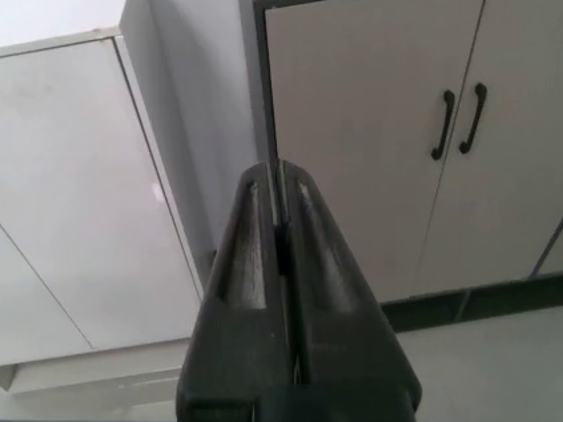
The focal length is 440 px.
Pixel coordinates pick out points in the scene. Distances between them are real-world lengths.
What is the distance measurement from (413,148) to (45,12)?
626mm

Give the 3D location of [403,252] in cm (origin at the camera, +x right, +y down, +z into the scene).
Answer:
(28.7, 9.7, 106.2)

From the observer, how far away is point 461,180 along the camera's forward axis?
899 mm

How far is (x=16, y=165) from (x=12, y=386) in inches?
25.76

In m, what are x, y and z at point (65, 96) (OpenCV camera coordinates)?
(-0.300, -0.160, 0.579)

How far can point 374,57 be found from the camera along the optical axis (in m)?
0.639

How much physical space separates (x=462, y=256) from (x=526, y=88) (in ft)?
1.610

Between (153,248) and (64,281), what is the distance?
227mm

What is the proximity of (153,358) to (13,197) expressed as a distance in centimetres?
55.4

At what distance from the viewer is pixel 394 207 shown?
36.16 inches

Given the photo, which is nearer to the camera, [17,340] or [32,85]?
[32,85]

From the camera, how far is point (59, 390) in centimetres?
101.7

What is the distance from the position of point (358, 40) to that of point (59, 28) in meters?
0.400

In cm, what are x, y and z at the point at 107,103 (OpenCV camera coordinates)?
(-24.9, -15.4, 60.0)

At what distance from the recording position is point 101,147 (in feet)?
2.158

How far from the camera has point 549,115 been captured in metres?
0.824

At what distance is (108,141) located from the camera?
0.651 metres

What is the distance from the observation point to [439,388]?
42.66 inches

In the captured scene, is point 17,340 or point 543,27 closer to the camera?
point 543,27

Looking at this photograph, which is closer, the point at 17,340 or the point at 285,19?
the point at 285,19

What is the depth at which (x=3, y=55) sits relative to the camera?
51.6 centimetres
